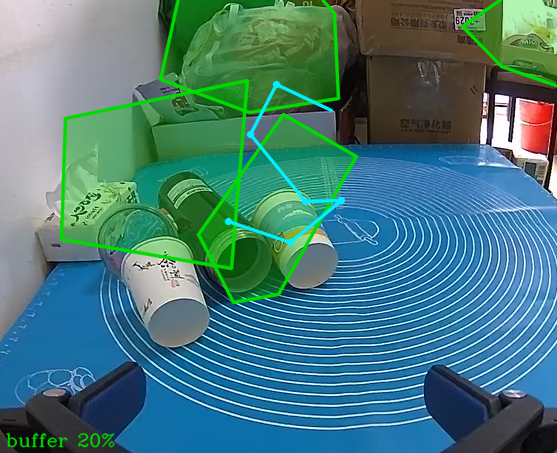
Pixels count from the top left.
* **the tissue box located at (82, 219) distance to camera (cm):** 45.5
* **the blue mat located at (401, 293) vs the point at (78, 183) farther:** point at (78, 183)
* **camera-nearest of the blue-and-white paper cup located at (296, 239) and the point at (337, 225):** blue-and-white paper cup located at (296, 239)
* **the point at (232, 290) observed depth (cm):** 37.9
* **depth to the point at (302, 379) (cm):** 28.9
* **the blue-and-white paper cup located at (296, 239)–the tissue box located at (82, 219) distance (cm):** 25.7
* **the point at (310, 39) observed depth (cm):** 79.6
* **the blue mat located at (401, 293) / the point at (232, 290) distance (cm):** 15.3
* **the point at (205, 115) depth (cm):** 77.4
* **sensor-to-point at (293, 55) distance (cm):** 78.8
